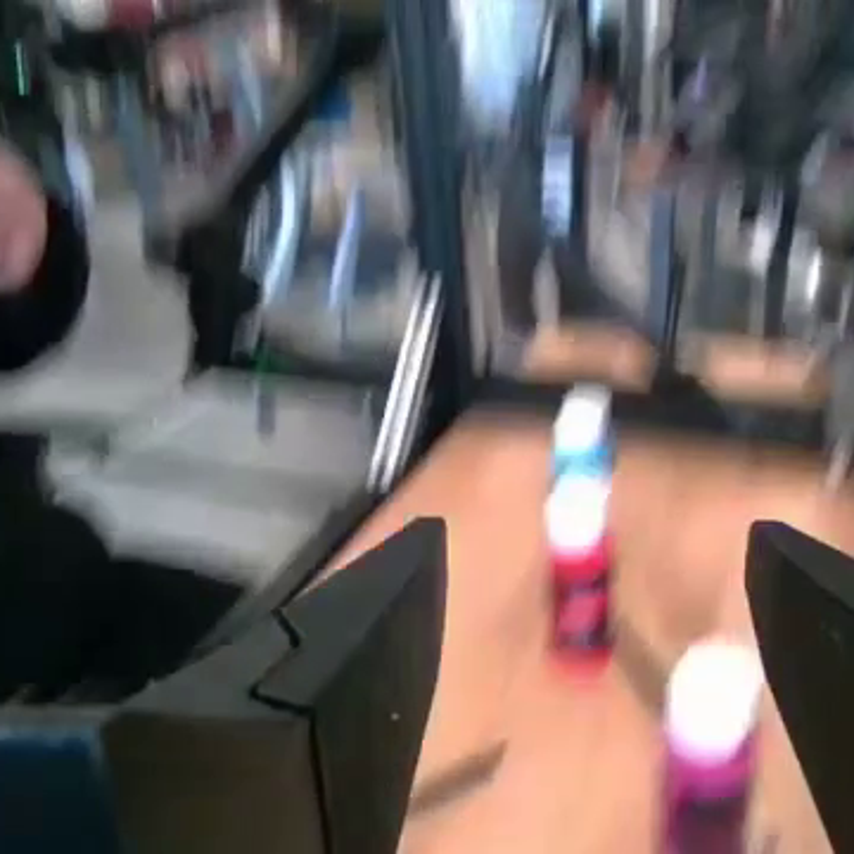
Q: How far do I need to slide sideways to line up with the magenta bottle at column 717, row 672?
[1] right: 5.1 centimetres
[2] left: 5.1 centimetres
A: 1
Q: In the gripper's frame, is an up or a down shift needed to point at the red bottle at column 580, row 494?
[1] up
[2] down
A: 2
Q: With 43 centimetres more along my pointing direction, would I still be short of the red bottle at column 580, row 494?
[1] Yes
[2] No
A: 2
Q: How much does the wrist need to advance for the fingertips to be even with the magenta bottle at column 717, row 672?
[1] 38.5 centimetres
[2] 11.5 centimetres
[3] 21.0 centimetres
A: 2
